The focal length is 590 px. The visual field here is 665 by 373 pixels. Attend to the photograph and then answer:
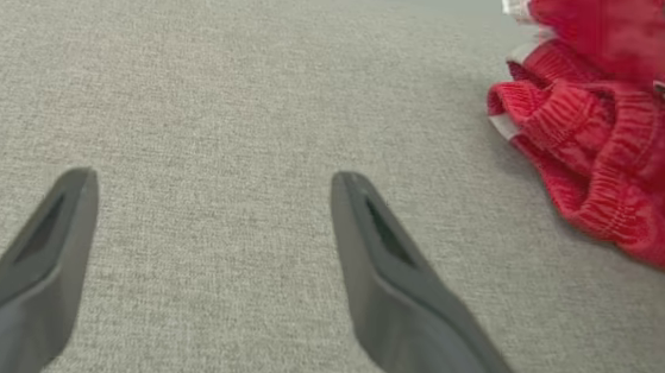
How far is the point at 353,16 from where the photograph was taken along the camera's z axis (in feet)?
1.34

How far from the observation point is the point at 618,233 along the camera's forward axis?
0.27 metres

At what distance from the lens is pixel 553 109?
27.2cm

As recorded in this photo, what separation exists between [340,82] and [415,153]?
62 millimetres

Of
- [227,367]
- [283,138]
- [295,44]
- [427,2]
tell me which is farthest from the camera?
[427,2]

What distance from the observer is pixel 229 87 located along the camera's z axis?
0.949ft

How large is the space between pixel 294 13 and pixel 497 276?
223 millimetres

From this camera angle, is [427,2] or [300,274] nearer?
[300,274]

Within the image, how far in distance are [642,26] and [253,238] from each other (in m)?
0.19

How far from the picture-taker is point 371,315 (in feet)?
0.29

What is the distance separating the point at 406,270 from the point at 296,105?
8.45 inches

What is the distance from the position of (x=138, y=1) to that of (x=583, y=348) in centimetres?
29.1

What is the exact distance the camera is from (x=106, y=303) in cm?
18.3

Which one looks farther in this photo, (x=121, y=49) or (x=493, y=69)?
(x=493, y=69)

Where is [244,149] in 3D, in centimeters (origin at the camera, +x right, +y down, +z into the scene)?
(-3.8, -1.7, 25.7)

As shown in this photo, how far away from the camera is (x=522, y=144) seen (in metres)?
0.30

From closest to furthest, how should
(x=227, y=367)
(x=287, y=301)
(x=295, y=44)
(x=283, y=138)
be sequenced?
1. (x=227, y=367)
2. (x=287, y=301)
3. (x=283, y=138)
4. (x=295, y=44)

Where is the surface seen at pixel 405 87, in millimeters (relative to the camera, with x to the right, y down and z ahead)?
(39, -55, 334)

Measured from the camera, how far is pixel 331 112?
0.30m

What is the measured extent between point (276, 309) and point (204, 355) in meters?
0.03

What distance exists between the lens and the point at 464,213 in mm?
266

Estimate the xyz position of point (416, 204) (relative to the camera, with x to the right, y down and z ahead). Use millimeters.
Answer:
(35, 7, 261)

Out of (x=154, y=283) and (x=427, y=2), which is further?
(x=427, y=2)
